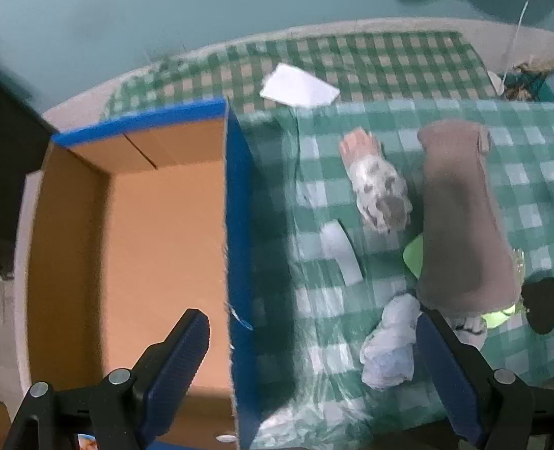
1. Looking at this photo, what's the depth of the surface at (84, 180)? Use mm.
~345mm.
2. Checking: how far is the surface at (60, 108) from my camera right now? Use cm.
~84.8cm.
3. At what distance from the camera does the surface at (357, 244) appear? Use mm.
~319mm.
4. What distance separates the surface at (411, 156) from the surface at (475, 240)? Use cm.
~13.0cm.
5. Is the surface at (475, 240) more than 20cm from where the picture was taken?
Yes.
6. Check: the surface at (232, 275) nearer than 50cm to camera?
Yes.
